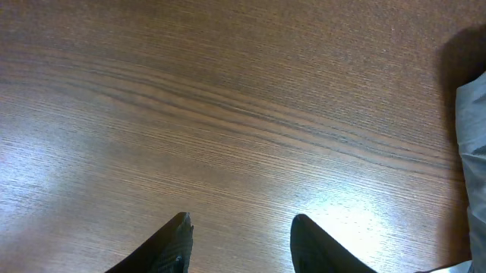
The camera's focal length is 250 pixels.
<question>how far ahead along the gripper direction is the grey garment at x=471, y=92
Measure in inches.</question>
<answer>4.9in</answer>
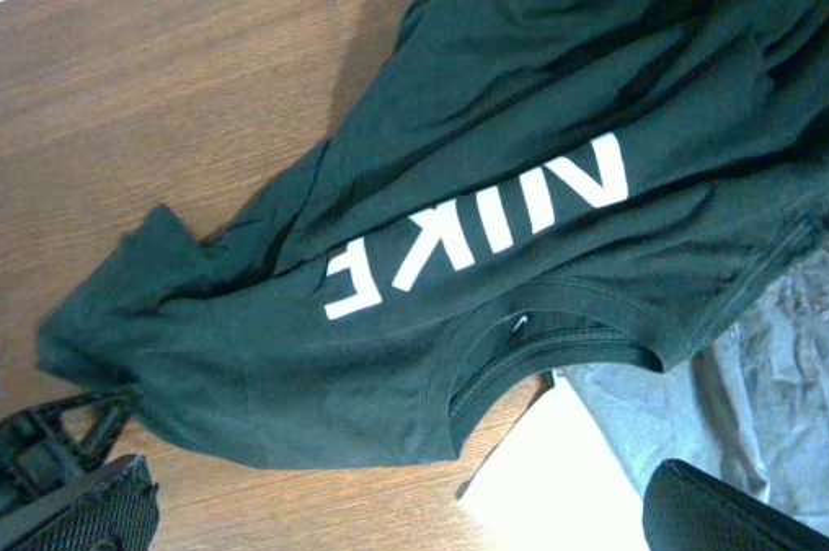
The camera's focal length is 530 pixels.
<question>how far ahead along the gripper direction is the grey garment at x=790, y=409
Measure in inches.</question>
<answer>8.9in</answer>
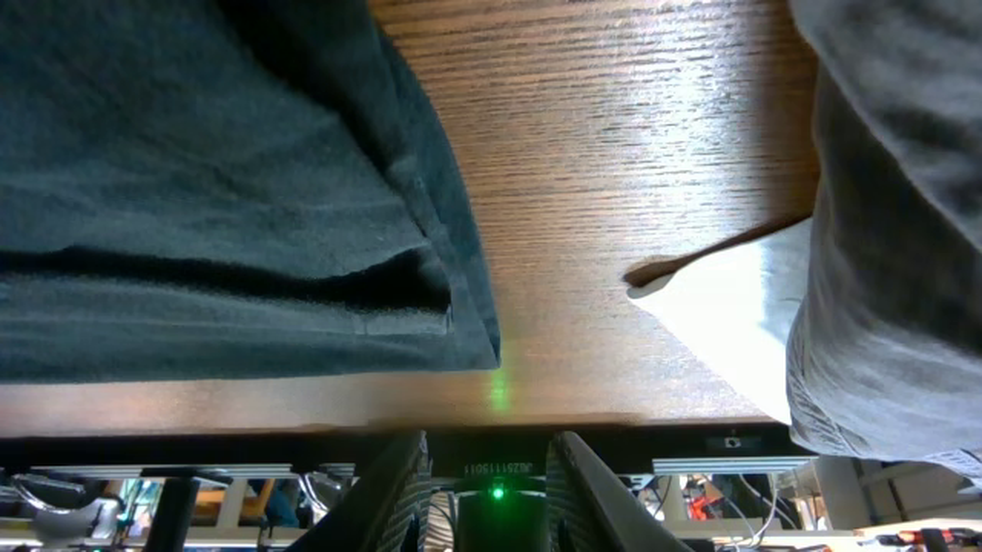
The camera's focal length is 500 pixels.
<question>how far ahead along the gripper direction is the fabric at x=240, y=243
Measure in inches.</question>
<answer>1.7in</answer>
